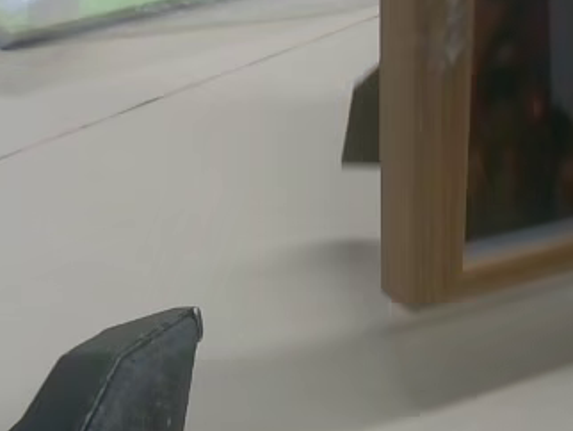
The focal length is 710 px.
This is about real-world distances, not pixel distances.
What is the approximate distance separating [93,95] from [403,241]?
22.8 centimetres

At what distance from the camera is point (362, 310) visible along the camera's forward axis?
249mm

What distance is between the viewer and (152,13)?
0.463 m

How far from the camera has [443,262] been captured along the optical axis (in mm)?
215

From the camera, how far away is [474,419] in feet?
0.701

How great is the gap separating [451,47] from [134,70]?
9.95 inches

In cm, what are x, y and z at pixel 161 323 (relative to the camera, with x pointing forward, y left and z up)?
(9.0, 1.6, -1.4)

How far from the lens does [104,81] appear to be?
0.397m

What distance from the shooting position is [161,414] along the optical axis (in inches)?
3.28

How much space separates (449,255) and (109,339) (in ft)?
0.490

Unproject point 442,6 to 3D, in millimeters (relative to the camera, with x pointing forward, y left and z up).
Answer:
(190, -42, 56)

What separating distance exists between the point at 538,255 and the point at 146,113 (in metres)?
0.222

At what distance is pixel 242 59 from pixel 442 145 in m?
0.250

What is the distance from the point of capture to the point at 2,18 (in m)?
0.434

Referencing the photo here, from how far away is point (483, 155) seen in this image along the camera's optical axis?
21.5cm

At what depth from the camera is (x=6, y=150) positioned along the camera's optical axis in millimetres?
334

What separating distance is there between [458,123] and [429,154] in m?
0.013

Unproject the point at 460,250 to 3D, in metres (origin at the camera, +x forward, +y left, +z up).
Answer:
(0.216, -0.054, -0.011)
